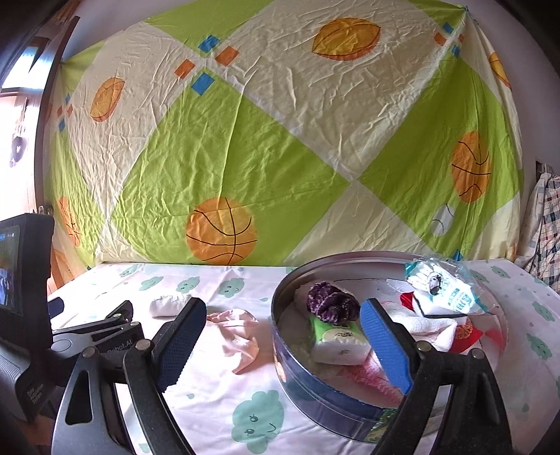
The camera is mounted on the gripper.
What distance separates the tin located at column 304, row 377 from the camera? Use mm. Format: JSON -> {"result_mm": 123}
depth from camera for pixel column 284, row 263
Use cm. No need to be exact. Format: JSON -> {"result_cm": 43}
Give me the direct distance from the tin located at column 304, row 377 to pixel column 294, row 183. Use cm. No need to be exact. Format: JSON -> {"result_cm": 30}
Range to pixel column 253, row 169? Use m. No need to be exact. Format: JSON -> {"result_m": 0.35}
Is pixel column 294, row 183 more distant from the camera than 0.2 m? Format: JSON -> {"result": true}
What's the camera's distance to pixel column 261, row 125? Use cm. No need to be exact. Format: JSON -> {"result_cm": 32}
